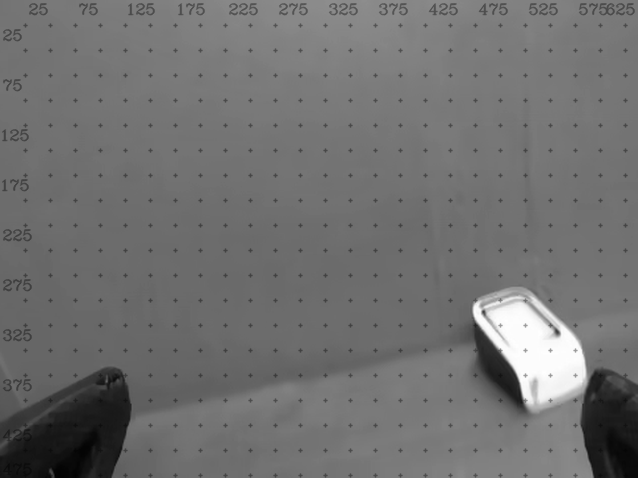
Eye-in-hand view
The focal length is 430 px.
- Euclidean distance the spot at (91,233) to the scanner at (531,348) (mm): 592
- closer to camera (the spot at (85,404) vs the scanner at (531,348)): spot at (85,404)
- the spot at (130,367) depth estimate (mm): 676
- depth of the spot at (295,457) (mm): 505
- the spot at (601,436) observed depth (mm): 78
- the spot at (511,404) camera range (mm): 503
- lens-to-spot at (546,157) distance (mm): 571
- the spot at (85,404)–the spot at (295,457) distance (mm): 479
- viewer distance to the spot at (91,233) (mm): 616
